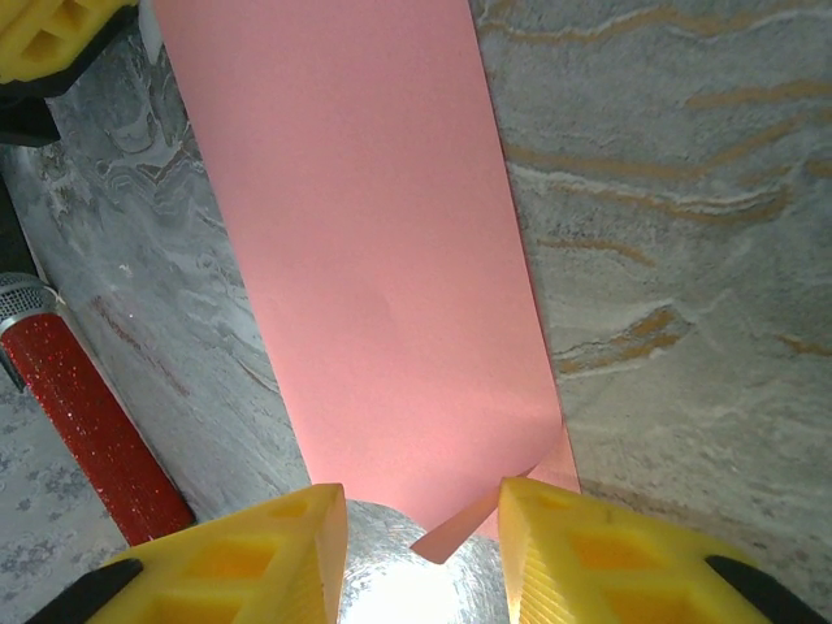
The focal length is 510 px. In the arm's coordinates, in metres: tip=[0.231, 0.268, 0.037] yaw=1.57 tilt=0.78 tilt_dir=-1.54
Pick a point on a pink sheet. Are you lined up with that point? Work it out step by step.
Pink sheet: at (342, 116)
Where the gripper would land if lowered vertically: (495, 446)
Error right in the picture ≈ -0.040 m
Error up in the picture ≈ 0.064 m
Picture right, in the arm's axes = (cos(yaw), sin(yaw)) = (cos(1.57), sin(1.57)) = (0.001, 1.000)
Picture up, in the arm's axes = (-sin(yaw), cos(yaw)) = (-1.000, 0.001)
Move = error right · picture right + error up · picture up = -0.040 · (0.001, 1.000) + 0.064 · (-1.000, 0.001) = (-0.064, -0.040) m
New position = tip + move = (0.231, 0.268) + (-0.064, -0.040) = (0.167, 0.228) m
Distance to move = √((-0.064)² + (-0.040)²) = 0.075 m
Lined up (within 0.02 m)? 0.075 ≥ 0.02, so no
